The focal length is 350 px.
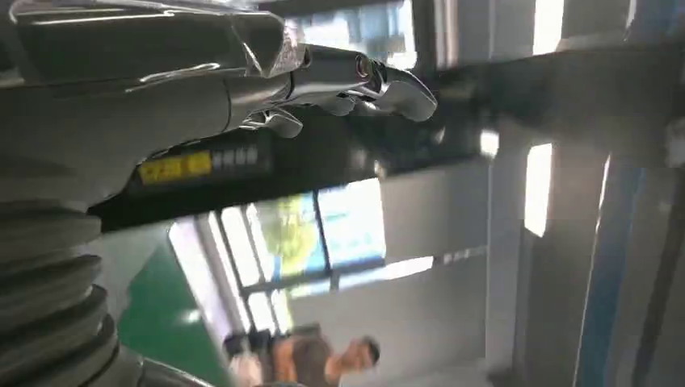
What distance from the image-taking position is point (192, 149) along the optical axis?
1.567 ft
